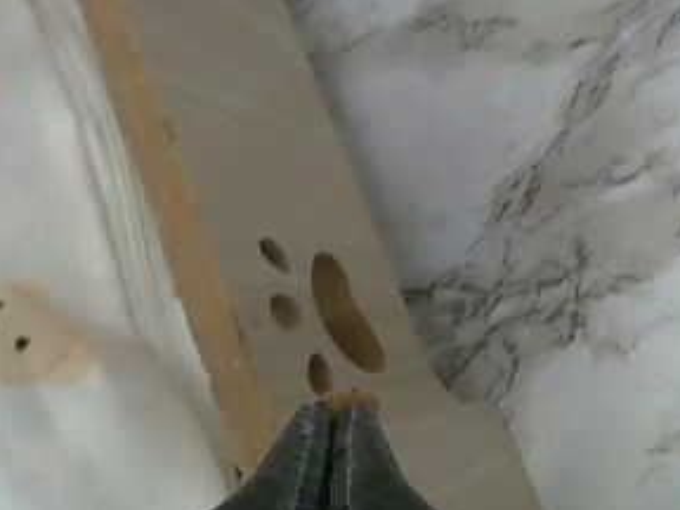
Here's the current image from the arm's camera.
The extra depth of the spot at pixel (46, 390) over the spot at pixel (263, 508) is 112 mm.
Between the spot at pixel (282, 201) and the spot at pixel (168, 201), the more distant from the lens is the spot at pixel (282, 201).
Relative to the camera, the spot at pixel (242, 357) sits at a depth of 203 mm.
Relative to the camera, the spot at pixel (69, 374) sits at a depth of 212 mm.
